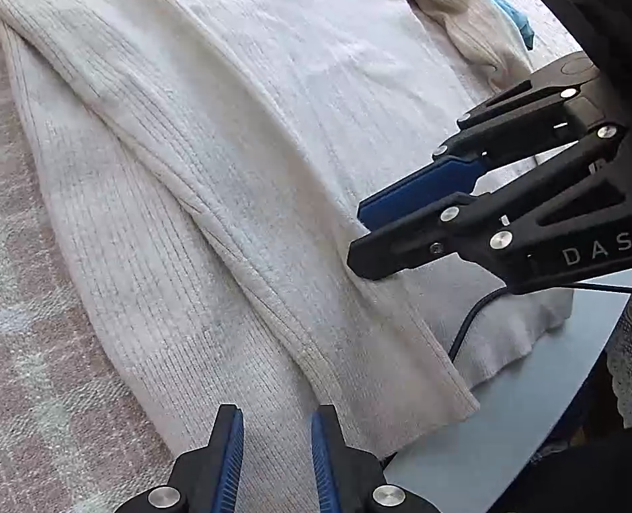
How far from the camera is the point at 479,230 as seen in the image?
0.401 ft

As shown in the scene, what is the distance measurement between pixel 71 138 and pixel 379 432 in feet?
0.596

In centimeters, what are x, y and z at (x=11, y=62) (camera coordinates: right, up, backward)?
(-14.1, 10.0, -14.3)

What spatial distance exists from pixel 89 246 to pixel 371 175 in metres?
0.143

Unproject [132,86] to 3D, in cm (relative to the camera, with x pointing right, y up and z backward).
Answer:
(-7.8, 7.6, -15.7)

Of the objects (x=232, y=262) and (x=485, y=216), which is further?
(x=232, y=262)

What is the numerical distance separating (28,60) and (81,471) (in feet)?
0.602

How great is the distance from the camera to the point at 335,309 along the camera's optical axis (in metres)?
0.169

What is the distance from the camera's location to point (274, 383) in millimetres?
148

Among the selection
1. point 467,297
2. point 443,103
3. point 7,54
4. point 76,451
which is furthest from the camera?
point 443,103

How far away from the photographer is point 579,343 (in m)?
0.275

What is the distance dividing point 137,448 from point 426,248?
12.4cm

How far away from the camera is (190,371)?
135 mm

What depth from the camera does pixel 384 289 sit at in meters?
0.172

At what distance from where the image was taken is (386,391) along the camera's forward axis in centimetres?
17.0

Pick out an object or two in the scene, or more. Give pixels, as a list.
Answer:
- cream ribbed sweater (258, 74)
- cable (473, 315)

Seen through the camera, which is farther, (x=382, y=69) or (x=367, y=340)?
(x=382, y=69)

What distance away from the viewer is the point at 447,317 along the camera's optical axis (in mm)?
207
